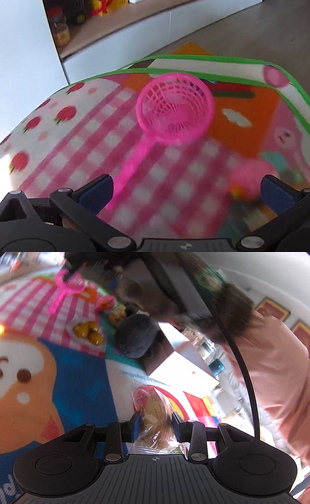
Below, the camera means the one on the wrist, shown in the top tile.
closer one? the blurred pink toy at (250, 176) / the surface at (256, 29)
Looks like the blurred pink toy at (250, 176).
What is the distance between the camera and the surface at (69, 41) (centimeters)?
Somewhere near 80.4 cm.
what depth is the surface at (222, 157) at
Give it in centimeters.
Close to 24.4 cm.
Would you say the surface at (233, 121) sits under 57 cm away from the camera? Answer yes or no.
yes
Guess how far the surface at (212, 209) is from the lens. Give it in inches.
The depth is 8.4 in.
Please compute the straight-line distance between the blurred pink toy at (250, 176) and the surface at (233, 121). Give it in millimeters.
About 99 mm.
